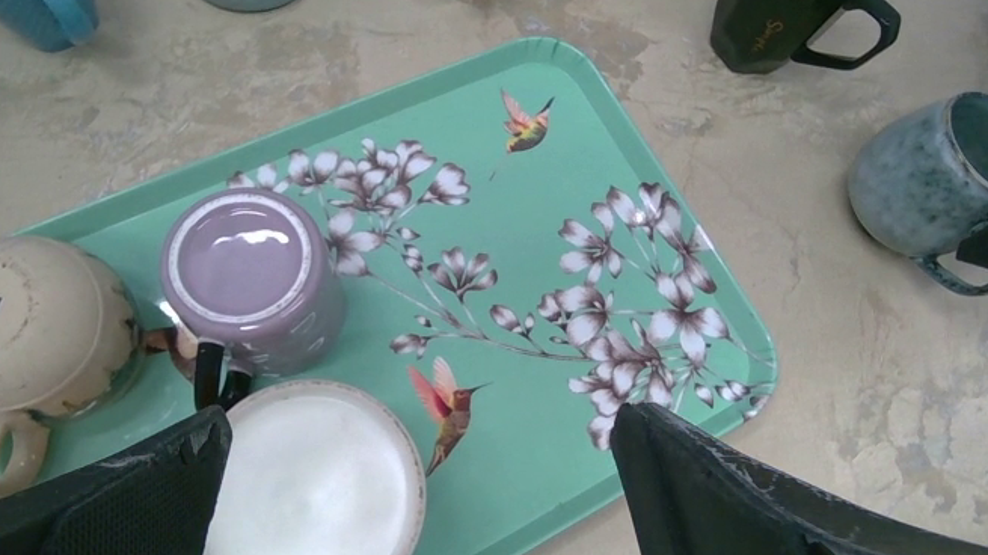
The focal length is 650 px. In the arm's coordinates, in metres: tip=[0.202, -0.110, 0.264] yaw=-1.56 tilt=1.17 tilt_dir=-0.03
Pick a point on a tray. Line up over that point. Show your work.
Tray: at (667, 213)
Going straight down, the gripper lands at: (421, 472)
Error right in the picture ≈ 0.169 m
Error up in the picture ≈ 0.186 m
Picture right, in the arm's axes = (cos(yaw), sin(yaw)) = (cos(-1.56), sin(-1.56)) = (0.011, -1.000)
Picture up, in the arm's axes = (-sin(yaw), cos(yaw)) = (1.000, 0.011)
Move = error right × picture right + error up × picture up = 0.169 × (0.011, -1.000) + 0.186 × (1.000, 0.011) = (0.188, -0.167) m
Target = tip + move = (0.202, -0.110) + (0.188, -0.167) = (0.390, -0.277) m
Length of the move = √(0.188² + (-0.167)²) = 0.251 m
Lined up already (within 0.02 m)? 0.251 ≥ 0.02, so no
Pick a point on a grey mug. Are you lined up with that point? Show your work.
Grey mug: at (945, 175)
Going straight down, the gripper lands at: (421, 472)
Error right in the picture ≈ 0.317 m
Error up in the picture ≈ 0.182 m
Picture right, in the arm's axes = (cos(yaw), sin(yaw)) = (cos(-1.56), sin(-1.56)) = (0.011, -1.000)
Picture up, in the arm's axes = (-sin(yaw), cos(yaw)) = (1.000, 0.011)
Move = error right × picture right + error up × picture up = 0.317 × (0.011, -1.000) + 0.182 × (1.000, 0.011) = (0.185, -0.315) m
Target = tip + move = (0.202, -0.110) + (0.185, -0.315) = (0.387, -0.425) m
Length of the move = √(0.185² + (-0.315)²) = 0.365 m
Lined up (within 0.02 m)? 0.365 ≥ 0.02, so no
